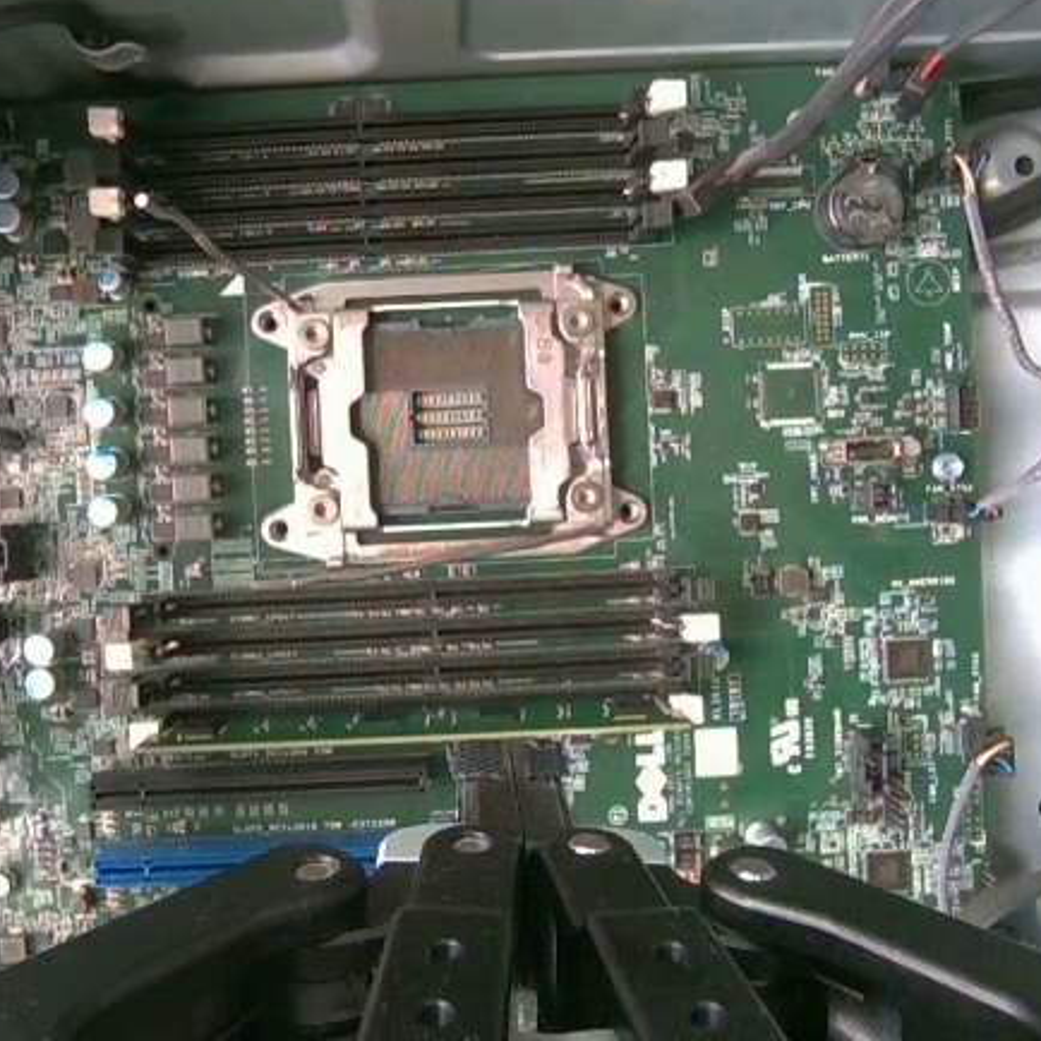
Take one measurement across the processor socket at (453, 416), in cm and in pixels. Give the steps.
Actual size ~ 8.3 cm
Opposite edges: (292, 426), (606, 408)
Size in the image = sqrt((606 - 292)**2 + (426 - 408)**2) = 315 px
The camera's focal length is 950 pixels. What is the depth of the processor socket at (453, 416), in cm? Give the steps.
Distance from the camera = focal length * actual size / size in the image = 950 * 8.3 / 315 = 25.0 cm
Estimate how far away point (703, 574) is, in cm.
25.6
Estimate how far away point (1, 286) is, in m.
0.26
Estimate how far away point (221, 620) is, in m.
0.26
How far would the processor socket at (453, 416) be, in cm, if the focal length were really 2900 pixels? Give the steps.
Distance from the camera = focal length * actual size / size in the image = 2900 * 8.3 / 315 = 76.4 cm
